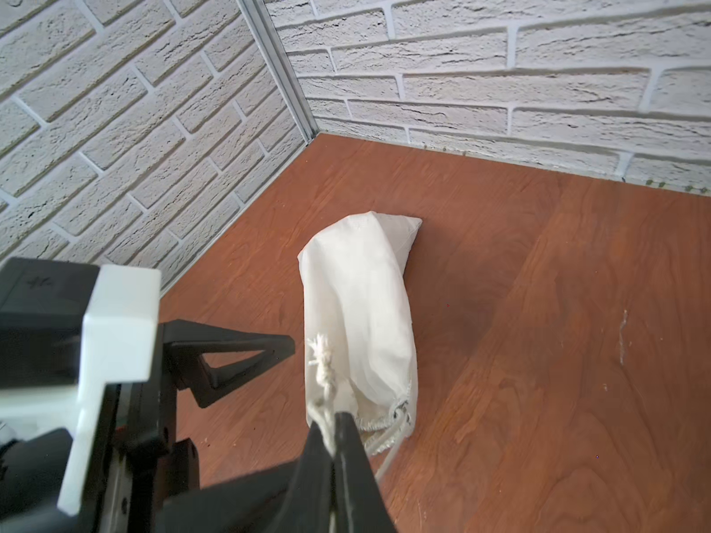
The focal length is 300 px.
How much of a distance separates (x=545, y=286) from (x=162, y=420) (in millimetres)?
367

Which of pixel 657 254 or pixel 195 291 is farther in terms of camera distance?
pixel 195 291

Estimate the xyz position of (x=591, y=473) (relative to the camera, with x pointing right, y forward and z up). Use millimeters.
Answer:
(184, 250, -151)

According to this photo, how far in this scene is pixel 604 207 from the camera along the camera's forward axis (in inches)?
14.61

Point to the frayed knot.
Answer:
(323, 360)

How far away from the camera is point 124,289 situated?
10.5 centimetres

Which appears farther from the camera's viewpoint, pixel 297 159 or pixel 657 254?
pixel 297 159

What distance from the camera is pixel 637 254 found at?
1.088 ft

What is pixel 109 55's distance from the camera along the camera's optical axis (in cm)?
45.4

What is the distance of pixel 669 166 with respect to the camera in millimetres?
363

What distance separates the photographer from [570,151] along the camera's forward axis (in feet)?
1.36

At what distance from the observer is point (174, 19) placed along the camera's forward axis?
502mm

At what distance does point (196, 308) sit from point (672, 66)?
26.60 inches

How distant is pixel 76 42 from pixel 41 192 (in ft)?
0.74

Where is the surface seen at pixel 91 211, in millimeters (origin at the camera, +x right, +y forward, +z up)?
(-472, 500, 92)

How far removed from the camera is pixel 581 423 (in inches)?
10.59

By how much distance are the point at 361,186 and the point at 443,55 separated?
0.727 feet

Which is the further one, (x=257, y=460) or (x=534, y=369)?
(x=257, y=460)
